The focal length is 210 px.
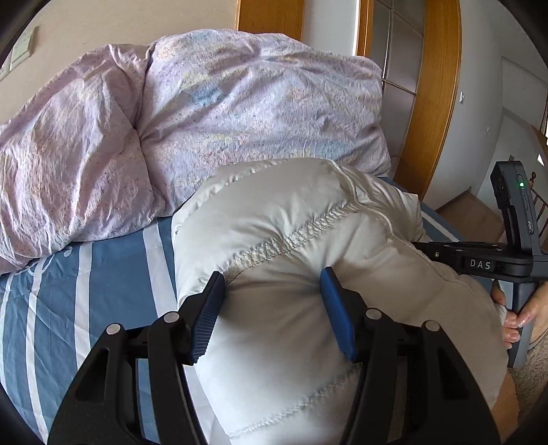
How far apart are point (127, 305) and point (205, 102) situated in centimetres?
32.3

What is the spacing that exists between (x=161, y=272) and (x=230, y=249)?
18.3 cm

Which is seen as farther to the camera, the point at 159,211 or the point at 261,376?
the point at 159,211

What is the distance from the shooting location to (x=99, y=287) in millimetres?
204

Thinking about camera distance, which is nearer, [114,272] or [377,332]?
[377,332]

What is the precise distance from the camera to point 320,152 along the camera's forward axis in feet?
1.224

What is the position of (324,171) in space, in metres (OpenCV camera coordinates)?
(0.036, -0.035, 0.140)

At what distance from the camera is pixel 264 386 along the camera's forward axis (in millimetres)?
65

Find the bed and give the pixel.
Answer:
(85, 291)

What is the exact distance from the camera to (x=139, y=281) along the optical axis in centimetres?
22.5

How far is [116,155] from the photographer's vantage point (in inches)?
9.78

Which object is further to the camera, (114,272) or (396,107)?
(396,107)

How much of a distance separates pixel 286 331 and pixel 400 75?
4.817 ft

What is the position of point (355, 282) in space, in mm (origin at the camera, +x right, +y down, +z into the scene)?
(43, 32, 102)

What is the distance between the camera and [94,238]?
25.5cm

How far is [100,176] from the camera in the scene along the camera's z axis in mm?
230

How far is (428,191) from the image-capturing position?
4.142 feet

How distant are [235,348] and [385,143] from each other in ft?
1.979
